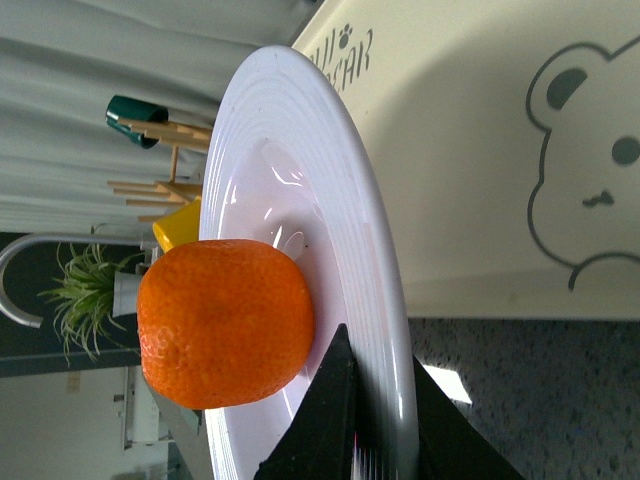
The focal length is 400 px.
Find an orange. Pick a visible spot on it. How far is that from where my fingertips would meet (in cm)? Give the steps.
Where the fingertips would meet: pixel (351, 333), depth: about 10.0 cm
Orange: pixel (225, 310), depth: about 13.9 cm
Forward = object depth - fingertip depth = 13.9 - 10.0 = 3.9 cm
Right of the fingertips: about -4.1 cm
Down from the fingertips: about 0.1 cm
Total distance = sqrt(forward^2 + right^2 + down^2) = sqrt(3.9^2 + (-4.1)^2 + 0.1^2) = 5.7 cm
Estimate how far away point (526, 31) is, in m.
0.177
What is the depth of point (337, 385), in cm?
7.5
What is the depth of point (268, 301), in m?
0.147
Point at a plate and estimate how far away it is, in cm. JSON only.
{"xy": [290, 180], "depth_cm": 16.5}
